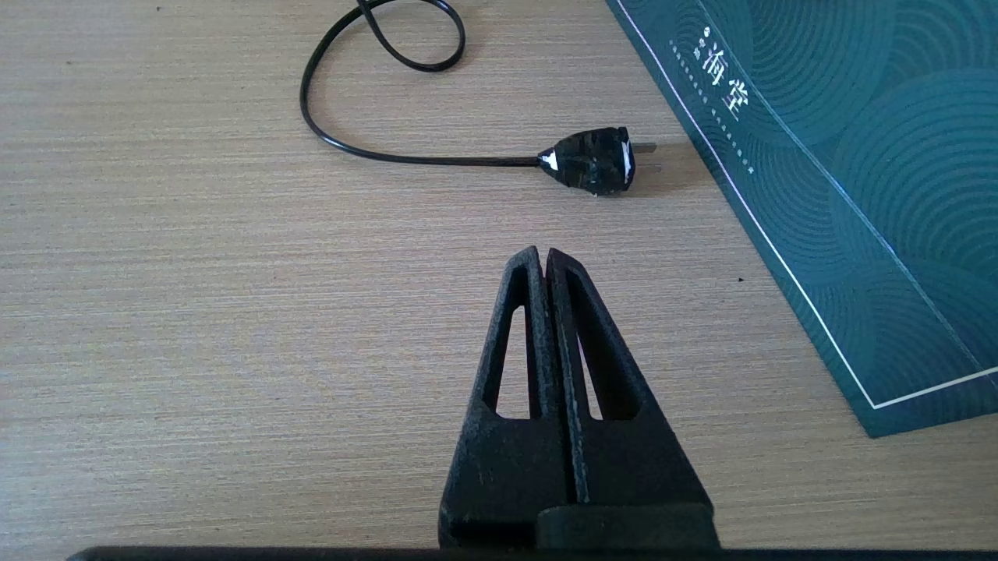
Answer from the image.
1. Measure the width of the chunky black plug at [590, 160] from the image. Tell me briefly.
My estimate is 3.1 cm.
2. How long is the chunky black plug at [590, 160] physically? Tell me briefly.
Best guess, 4.6 cm.
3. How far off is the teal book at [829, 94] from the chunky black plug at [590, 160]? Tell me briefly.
About 10.4 cm.
